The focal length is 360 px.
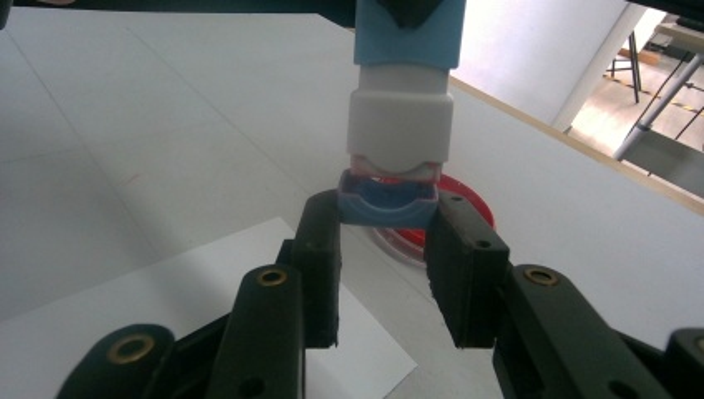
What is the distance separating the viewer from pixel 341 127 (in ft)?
0.981

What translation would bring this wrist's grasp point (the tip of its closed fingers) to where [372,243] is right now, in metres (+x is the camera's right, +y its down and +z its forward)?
(0.003, 0.018, 0.090)

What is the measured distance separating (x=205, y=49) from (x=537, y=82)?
1542 mm

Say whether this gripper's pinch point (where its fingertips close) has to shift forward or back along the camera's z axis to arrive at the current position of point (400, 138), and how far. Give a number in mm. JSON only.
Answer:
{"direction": "back", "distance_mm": 30}

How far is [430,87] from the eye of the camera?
0.258 feet

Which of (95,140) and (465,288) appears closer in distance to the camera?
(465,288)

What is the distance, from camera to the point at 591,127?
244.7cm

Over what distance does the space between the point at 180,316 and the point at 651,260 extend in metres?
0.299

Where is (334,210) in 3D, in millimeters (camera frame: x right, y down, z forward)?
(-4, 3, 89)

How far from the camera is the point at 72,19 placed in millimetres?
335

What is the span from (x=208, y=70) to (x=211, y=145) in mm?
121

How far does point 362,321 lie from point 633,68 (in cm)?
430.8

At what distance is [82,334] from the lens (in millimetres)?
132

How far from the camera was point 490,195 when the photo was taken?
0.884ft

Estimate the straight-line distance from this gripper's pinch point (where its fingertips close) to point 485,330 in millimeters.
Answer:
47

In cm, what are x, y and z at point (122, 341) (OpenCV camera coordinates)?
(-3.5, 2.2, 5.5)

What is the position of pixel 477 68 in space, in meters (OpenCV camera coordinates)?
(0.581, -0.599, 1.658)

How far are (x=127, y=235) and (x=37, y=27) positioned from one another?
0.880 feet

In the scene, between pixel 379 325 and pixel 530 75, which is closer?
pixel 379 325

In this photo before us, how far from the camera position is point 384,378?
145mm

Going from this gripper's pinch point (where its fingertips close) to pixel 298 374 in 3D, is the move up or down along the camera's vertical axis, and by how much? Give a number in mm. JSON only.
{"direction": "down", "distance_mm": 16}

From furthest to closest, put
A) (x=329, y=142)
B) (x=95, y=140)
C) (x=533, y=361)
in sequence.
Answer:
1. (x=329, y=142)
2. (x=95, y=140)
3. (x=533, y=361)

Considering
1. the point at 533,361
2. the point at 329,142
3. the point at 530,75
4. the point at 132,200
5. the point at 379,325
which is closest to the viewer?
the point at 533,361

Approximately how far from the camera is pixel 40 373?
0.394 feet

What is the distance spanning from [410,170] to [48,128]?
9.35 inches

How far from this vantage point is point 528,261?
22.1 centimetres
